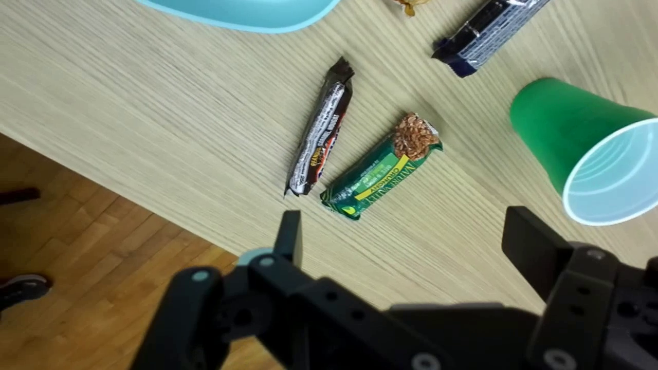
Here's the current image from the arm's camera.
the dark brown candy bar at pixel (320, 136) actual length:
5 inches
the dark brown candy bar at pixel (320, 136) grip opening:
1 inch
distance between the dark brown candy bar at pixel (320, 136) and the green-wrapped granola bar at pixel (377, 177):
3 inches
